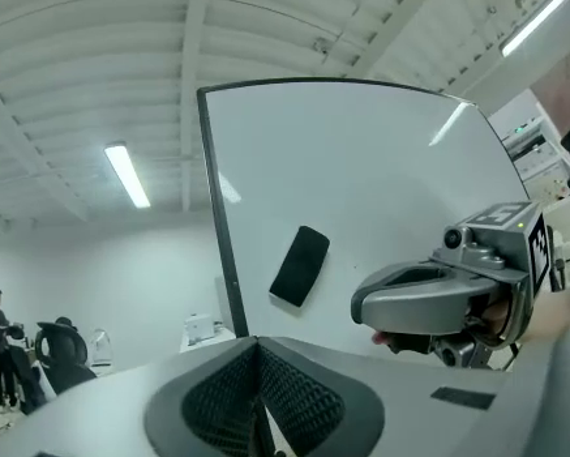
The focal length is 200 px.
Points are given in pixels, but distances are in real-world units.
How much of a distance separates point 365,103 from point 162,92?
1.79m

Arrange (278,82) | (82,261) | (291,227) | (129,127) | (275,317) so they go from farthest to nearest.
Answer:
1. (82,261)
2. (129,127)
3. (278,82)
4. (291,227)
5. (275,317)

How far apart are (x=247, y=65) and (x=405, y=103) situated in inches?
60.47

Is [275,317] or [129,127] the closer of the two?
[275,317]

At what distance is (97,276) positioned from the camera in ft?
7.10

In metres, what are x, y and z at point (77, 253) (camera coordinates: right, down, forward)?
(-3.240, 0.381, 2.098)

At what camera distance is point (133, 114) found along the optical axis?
4.613 ft

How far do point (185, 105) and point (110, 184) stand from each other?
1860mm

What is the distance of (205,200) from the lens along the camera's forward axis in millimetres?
3340

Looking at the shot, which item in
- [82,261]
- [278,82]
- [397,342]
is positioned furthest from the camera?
[82,261]

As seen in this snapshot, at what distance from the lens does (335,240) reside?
0.33m

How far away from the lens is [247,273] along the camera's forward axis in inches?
11.56

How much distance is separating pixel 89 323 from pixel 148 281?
1.16 metres

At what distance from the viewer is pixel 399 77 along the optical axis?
1.89 meters

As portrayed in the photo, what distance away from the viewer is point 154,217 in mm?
2886

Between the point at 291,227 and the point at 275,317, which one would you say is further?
the point at 291,227

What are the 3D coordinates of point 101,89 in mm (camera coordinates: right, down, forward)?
(-1478, -1200, 1020)

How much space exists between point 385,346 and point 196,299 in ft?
9.98

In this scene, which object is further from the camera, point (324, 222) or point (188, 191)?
point (188, 191)

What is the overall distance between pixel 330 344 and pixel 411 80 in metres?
3.01

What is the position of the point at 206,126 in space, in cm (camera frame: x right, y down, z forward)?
(-16.0, -22.0, 37.1)

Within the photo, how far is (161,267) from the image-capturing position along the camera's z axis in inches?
105.33

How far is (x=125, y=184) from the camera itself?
169.2 centimetres
